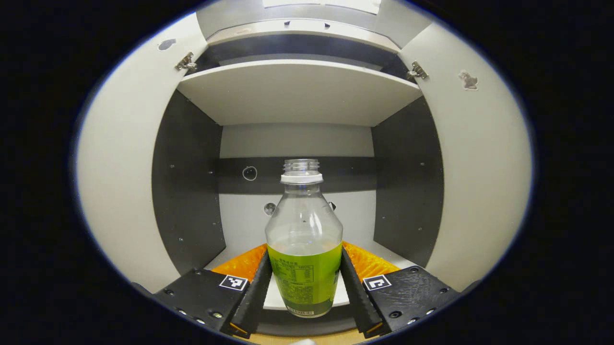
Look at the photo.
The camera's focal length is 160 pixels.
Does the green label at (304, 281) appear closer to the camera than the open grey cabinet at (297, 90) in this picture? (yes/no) yes
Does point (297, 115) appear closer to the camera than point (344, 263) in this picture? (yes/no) no
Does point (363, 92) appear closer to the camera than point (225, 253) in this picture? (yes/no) yes
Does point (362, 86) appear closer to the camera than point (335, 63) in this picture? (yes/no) no
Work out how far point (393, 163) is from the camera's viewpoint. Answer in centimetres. 37.1 cm
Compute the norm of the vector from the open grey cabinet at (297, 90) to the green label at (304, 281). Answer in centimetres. 33.4 cm
